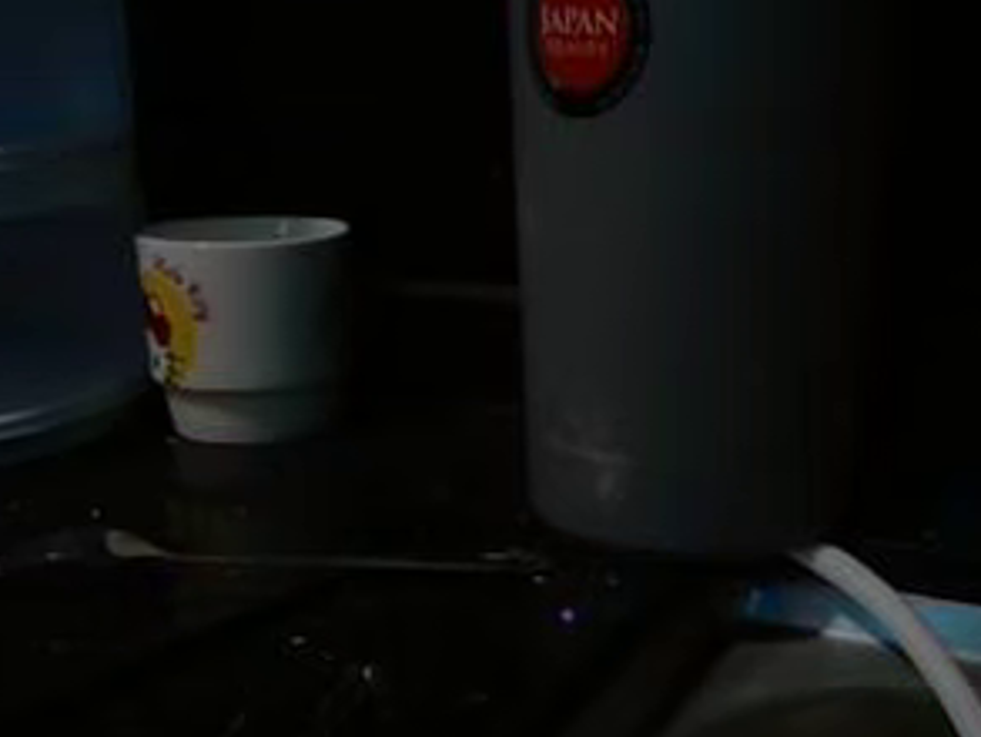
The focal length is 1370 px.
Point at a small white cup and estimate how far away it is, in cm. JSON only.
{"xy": [246, 333], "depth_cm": 52.5}
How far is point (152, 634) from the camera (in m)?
0.372
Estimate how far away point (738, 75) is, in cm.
37.5
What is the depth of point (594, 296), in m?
0.411
